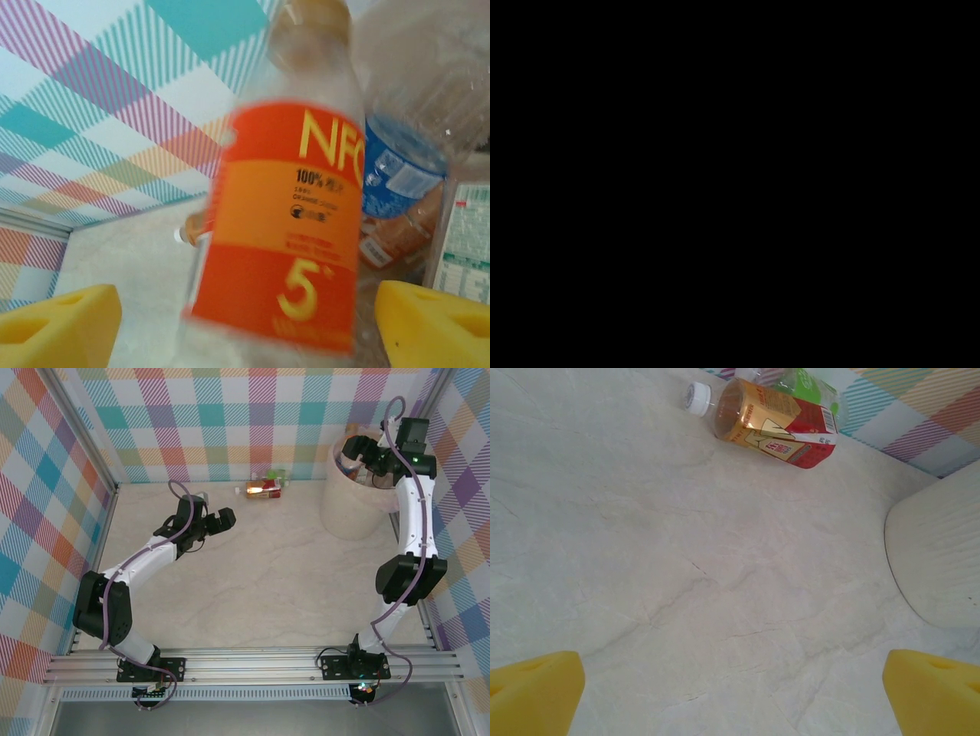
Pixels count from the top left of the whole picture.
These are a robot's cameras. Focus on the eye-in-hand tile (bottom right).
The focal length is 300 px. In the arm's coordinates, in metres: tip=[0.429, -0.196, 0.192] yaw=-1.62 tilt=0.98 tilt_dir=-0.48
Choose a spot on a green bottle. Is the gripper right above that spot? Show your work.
Green bottle: at (811, 383)
Spot straight below the gripper: (614, 675)
Offset right in the image ≈ 0.178 m
Offset up in the image ≈ 0.341 m
Image right, in the arm's axes = (cos(yaw), sin(yaw)) = (cos(-1.62), sin(-1.62)) = (-0.049, -0.999)
Image up, in the arm's axes = (-sin(yaw), cos(yaw)) = (0.999, -0.049)
Move = offset right * image right + offset up * image up = 0.178 * (-0.049, -0.999) + 0.341 * (0.999, -0.049) = (0.332, -0.195) m
Goal = tip + move = (0.429, -0.196) + (0.332, -0.195) = (0.761, -0.391) m
Distance to move = sqrt(0.332^2 + (-0.195)^2) = 0.385 m
Lined up (within 0.02 m)? 0.385 >= 0.02, so no
